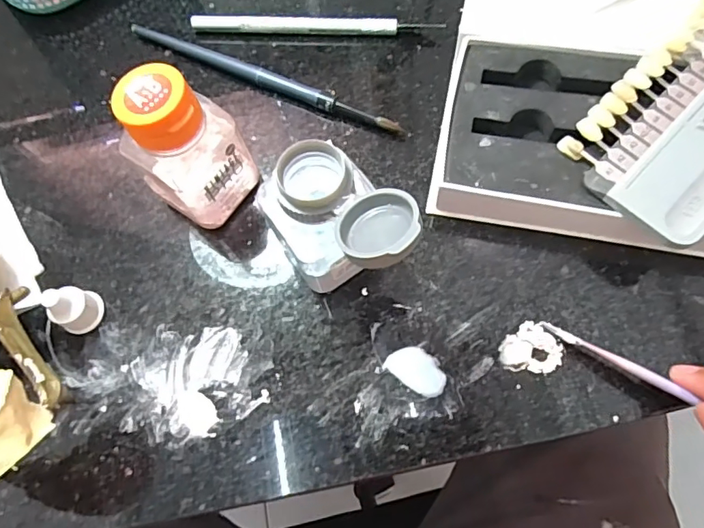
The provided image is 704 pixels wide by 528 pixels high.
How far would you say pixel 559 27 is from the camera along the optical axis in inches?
9.83

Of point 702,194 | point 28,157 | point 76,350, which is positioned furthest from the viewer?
point 28,157

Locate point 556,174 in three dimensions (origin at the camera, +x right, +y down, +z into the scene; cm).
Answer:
(8.9, -3.9, 22.4)

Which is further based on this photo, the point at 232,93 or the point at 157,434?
the point at 232,93

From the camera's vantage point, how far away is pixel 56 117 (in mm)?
281

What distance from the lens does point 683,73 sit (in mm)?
228

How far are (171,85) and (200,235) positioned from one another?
0.258 ft

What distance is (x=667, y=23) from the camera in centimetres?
23.6

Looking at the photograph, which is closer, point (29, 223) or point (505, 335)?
point (505, 335)

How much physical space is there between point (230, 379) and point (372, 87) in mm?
166

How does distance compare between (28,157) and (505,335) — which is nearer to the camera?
(505,335)

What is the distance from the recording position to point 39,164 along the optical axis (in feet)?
0.891

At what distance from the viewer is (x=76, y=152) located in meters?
0.276

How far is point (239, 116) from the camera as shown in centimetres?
27.2

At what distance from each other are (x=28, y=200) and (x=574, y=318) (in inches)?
10.77

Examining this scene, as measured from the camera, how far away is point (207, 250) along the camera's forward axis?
0.818 ft

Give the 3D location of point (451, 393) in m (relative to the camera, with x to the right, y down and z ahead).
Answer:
(0.042, 0.055, 0.218)

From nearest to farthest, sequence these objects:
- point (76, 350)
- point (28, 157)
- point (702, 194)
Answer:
point (702, 194)
point (76, 350)
point (28, 157)

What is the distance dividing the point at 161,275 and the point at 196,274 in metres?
0.017

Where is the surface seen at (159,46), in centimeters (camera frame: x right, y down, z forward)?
(-10.9, -12.3, 29.0)

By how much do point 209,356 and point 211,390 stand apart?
0.050ft

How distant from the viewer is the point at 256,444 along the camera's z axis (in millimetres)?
218

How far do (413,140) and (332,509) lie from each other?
75.1 centimetres
